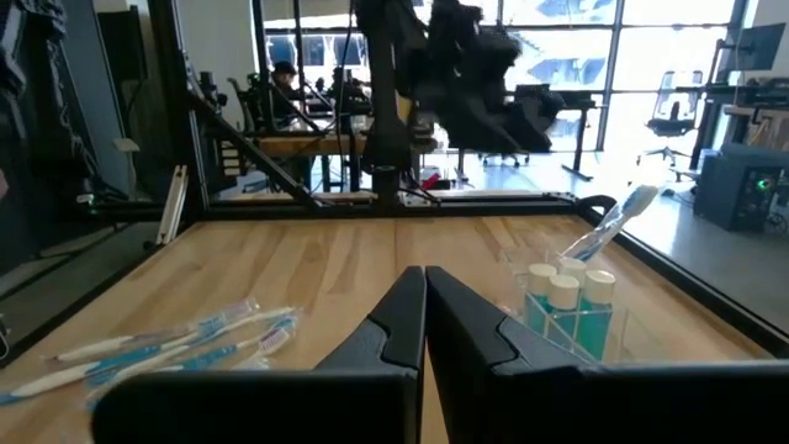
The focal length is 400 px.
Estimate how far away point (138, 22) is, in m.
3.183
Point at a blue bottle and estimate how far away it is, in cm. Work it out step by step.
Position in the image: (598, 284)
Opposite edges: (589, 354), (601, 271)
Size in the image = sqrt((601 - 589)^2 + (354 - 271)^2) = 84 px
True size ≈ 7.0 cm
Distance = focal length * true size / size in the image = 400 * 7.0 / 84 = 33.3 cm
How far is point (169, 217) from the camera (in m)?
0.676
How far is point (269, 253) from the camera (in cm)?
60.9
